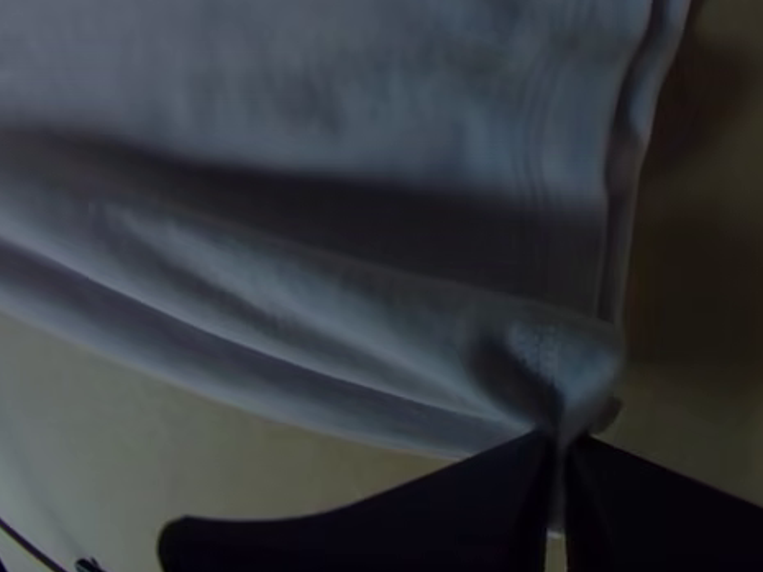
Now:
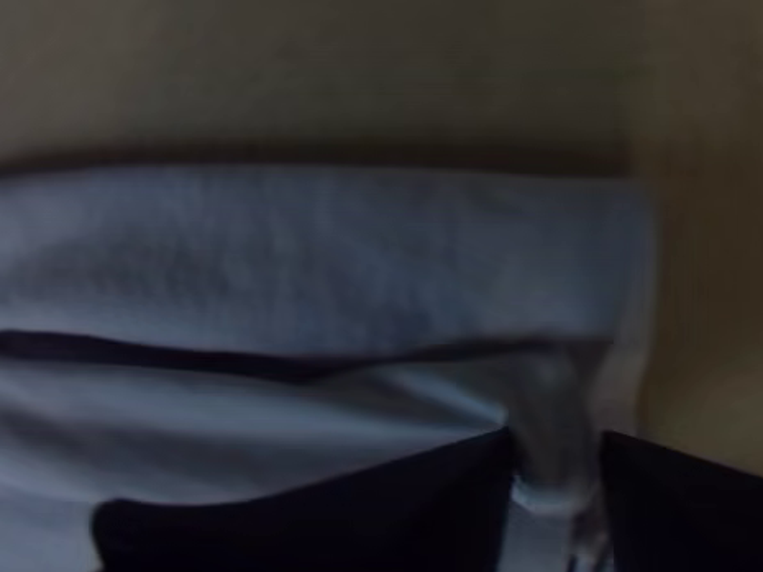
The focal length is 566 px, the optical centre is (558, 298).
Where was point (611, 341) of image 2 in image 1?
moved
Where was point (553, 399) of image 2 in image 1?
moved
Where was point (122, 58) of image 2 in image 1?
out of view
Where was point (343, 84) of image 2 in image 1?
out of view
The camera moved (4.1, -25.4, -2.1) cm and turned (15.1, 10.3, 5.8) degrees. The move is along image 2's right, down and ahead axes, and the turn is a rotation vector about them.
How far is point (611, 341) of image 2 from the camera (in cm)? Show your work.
In image 1: it moved, so can't triangulate
Estimated depth ≈ 11.8 cm
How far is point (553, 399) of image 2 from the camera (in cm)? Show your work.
In image 1: it moved, so can't triangulate
Estimated depth ≈ 11.2 cm
